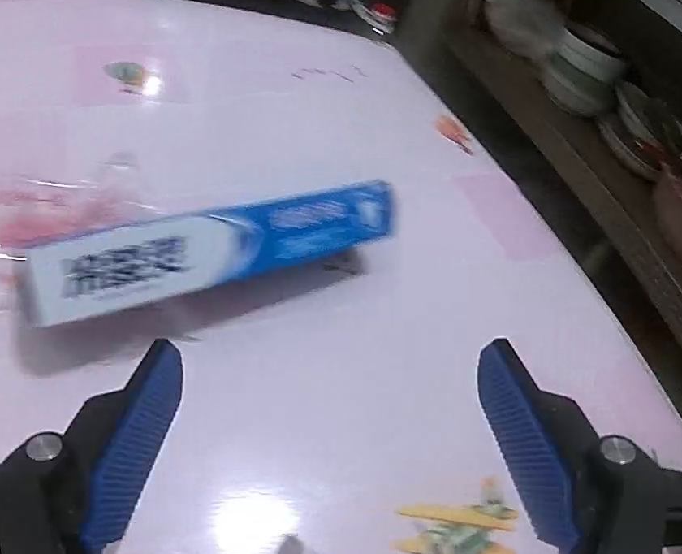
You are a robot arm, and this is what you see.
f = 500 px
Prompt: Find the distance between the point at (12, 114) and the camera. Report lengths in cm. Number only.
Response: 28.1

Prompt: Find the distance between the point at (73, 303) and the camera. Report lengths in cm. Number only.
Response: 17.9

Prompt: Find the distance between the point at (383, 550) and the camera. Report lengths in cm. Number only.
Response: 19.9

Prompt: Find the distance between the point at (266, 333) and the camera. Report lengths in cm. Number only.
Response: 25.1

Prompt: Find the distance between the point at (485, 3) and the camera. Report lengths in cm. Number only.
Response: 94.9

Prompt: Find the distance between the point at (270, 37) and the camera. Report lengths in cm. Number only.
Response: 45.5

